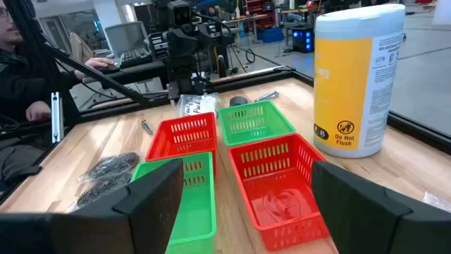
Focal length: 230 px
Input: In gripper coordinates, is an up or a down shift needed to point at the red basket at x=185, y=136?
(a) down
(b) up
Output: a
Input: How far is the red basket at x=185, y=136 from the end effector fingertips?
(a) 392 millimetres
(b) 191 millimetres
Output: a
